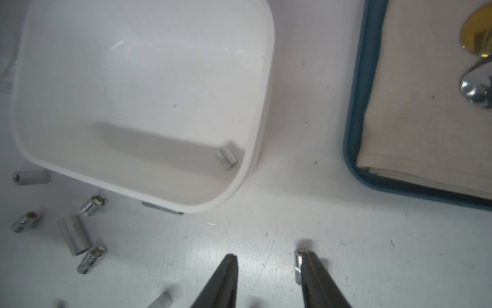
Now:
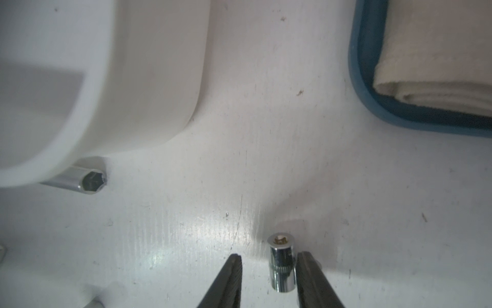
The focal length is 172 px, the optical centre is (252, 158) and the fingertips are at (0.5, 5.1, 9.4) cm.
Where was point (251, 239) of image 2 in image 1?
[282, 252]
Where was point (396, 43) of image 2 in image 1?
[366, 147]
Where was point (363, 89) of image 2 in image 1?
[350, 165]
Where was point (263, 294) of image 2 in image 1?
[288, 291]
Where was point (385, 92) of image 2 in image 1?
[362, 168]
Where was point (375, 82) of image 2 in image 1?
[356, 164]
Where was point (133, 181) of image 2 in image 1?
[205, 209]
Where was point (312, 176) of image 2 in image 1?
[322, 212]
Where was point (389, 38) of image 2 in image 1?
[363, 143]
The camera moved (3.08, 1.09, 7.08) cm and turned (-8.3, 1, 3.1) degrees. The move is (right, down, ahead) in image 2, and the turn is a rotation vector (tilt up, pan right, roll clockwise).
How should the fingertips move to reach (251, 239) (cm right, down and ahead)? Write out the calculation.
Match in image 1: (282, 252)
Lens distortion: small
Without the rotation = (282, 252) rotated by (8.3, -1, -3.1) degrees = (281, 220)
Disparity in x = 281 - 251 = 30 px
Pixels from centre = 281 - 252 = 29 px
Depth = (focal length * move right - pixels from centre * move ahead) / disparity = (172 * 3.08 - 29 * 7.08) / 30 = (529.76 - 205.32) / 30 = 324.44 / 30 = 10.8 cm
Right of the camera ~ -0.1 cm
Down from the camera ~ 4.7 cm
Offset = (right, down, depth) - fingertips = (-0.1, 4.7, 10.8) - (0.5, 5.1, 9.4) = (-0.6, -0.4, 1.4) cm
Would closing now pinch that exact spot? maybe
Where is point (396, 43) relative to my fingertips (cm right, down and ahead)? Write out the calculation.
Match in image 1: (366, 147)
Lens distortion: small, but non-square pixels can throw off triangulation
Estimated depth ~ 7.5 cm
Right of the camera ~ 6.3 cm
Down from the camera ~ -4.7 cm
Offset = (right, down, depth) - fingertips = (6.3, -4.7, 7.5) - (0.5, 5.1, 9.4) = (5.8, -9.8, -1.9) cm
Would closing now pinch that exact spot? no
